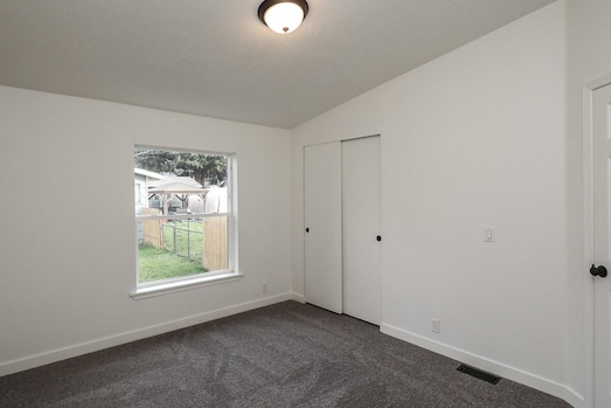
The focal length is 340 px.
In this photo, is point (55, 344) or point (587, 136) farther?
point (55, 344)

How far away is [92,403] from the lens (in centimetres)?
231

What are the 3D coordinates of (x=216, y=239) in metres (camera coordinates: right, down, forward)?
(-1.10, 0.43, 4.10)

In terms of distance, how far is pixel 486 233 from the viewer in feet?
9.27

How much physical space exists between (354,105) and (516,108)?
162 centimetres

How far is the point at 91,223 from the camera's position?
304 cm

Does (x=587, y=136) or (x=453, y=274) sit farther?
(x=453, y=274)

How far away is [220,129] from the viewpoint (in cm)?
391

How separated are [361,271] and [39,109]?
3.51 metres

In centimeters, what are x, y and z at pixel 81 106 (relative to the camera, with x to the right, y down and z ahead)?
(-204, -88, 294)

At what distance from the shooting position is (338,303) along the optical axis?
4114 millimetres

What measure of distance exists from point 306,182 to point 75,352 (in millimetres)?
2998

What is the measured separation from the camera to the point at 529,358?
2.63 m

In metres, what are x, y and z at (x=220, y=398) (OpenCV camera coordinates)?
(-0.61, 1.37, 2.41)

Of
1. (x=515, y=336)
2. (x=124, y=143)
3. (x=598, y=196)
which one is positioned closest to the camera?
(x=598, y=196)

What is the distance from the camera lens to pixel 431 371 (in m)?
2.82

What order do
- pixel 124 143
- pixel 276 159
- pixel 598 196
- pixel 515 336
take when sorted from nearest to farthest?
1. pixel 598 196
2. pixel 515 336
3. pixel 124 143
4. pixel 276 159

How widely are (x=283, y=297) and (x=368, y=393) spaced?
2244 millimetres

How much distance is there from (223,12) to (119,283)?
262 cm

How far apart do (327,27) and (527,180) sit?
188 cm

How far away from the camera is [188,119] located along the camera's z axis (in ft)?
11.9

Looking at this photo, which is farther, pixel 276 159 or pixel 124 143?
pixel 276 159

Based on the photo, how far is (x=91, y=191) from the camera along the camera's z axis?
119 inches
